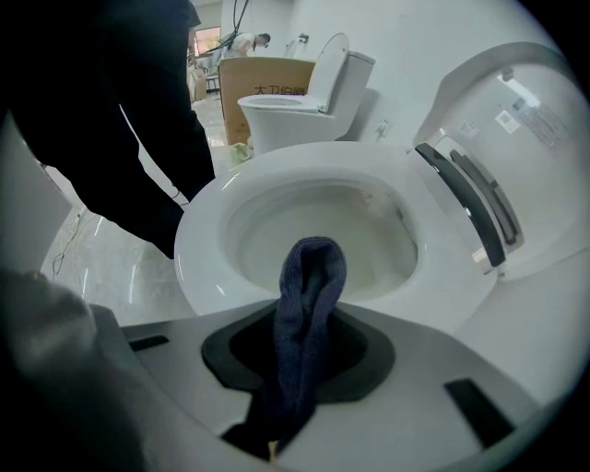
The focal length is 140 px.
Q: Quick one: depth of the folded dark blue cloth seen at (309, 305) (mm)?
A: 91 mm.
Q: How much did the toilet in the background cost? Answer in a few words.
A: Can't tell from the photo.
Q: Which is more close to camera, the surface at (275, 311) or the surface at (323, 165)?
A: The surface at (275, 311).
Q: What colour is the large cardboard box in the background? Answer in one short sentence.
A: The cardboard box is brown.
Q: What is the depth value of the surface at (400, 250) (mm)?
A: 311 mm.
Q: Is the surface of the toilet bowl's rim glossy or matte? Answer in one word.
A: Glossy
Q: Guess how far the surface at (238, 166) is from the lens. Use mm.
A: 204 mm.
